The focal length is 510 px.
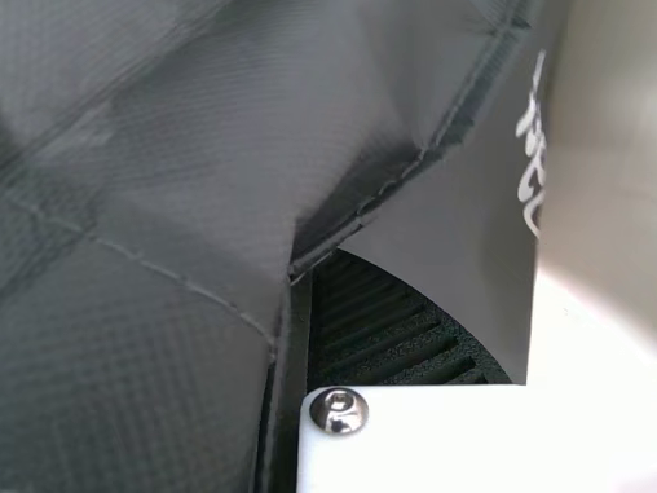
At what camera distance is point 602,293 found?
25.0 cm

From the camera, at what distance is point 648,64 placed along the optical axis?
24.1 cm

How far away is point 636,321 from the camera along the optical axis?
232 mm

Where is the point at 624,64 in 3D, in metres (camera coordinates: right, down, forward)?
(0.150, -0.092, 0.253)

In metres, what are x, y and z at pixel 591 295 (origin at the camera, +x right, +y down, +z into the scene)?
(0.131, 0.024, 0.255)

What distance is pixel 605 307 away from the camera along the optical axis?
0.809ft

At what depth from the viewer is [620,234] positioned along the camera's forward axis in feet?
0.805

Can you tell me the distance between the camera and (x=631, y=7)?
25.2 cm

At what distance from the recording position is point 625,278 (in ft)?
0.786

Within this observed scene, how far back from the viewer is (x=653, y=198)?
0.232 metres

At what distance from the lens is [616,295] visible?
0.796 feet
